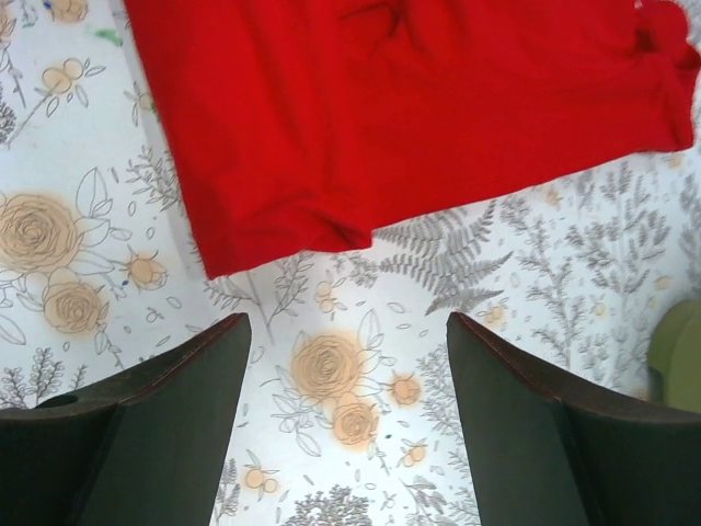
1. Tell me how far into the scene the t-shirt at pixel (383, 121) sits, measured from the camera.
26.1 cm
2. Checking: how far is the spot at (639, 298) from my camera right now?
33.9 cm
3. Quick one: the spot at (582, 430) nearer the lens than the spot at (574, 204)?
Yes
